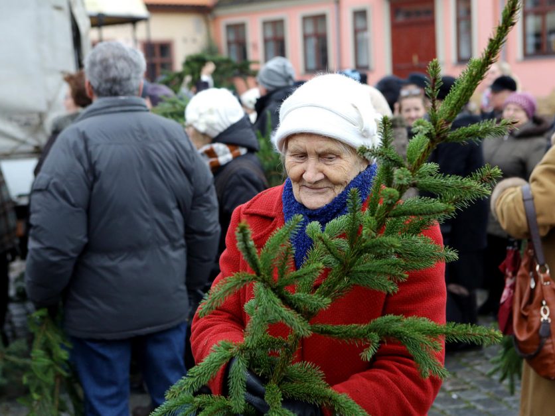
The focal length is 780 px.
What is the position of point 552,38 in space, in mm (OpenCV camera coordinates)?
(8096, -4993, 22777)

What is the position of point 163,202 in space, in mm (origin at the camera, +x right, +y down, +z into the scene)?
(-524, -27, 3570)

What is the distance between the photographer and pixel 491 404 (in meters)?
4.86

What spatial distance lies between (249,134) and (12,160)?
133 inches

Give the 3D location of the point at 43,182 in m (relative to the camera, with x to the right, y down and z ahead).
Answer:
(-0.99, -0.11, 3.31)

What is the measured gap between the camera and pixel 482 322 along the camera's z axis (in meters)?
6.54

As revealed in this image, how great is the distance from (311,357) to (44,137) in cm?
560

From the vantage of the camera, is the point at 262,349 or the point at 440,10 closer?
the point at 262,349

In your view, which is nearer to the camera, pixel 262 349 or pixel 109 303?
pixel 262 349

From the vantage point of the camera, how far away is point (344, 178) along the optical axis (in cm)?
195

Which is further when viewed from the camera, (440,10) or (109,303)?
(440,10)

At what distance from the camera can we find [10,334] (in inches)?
241

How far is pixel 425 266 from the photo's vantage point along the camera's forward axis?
4.96 ft

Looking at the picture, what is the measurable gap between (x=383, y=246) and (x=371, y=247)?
1.1 inches

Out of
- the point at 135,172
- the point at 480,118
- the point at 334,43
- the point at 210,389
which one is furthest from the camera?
the point at 334,43

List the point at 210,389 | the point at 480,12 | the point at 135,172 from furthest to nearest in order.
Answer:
the point at 480,12
the point at 135,172
the point at 210,389

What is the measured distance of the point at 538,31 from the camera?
76.1ft

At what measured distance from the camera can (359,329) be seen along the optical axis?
58.8 inches

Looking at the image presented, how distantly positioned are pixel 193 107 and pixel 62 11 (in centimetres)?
338

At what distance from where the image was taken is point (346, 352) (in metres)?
1.96

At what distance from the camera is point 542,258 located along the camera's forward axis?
3176 mm

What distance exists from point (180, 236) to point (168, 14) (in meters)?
30.4

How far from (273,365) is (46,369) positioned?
8.11ft
